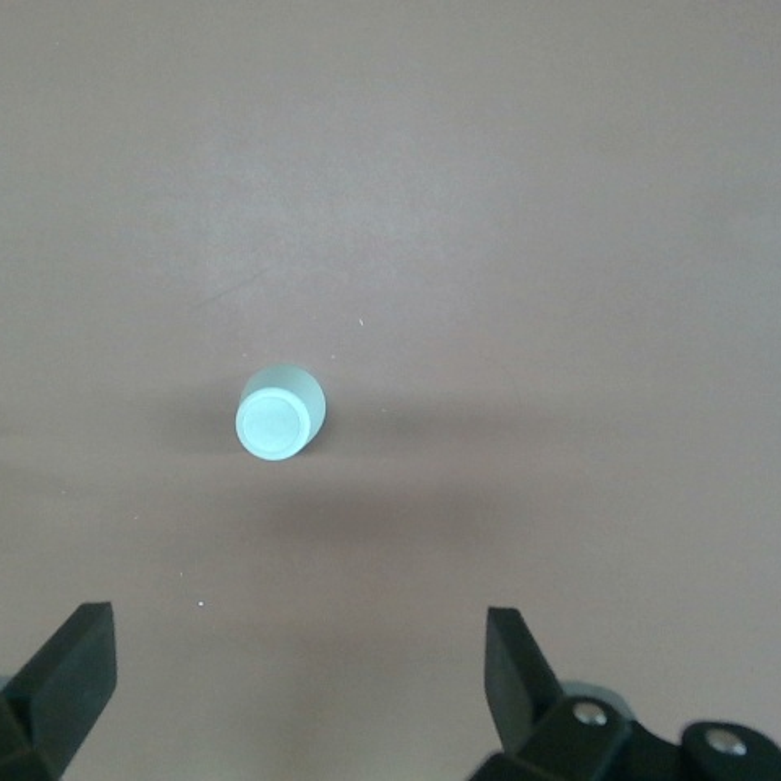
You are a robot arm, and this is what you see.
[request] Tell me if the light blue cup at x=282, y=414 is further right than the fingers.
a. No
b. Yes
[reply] a
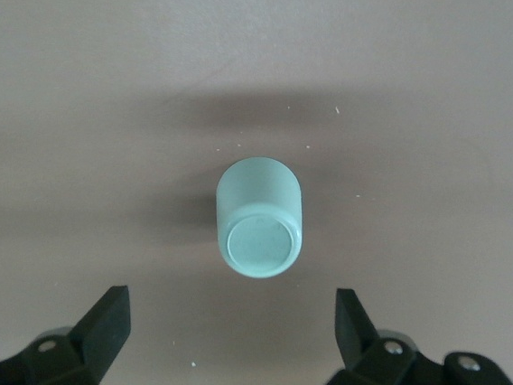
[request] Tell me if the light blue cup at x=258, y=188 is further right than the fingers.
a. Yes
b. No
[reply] a
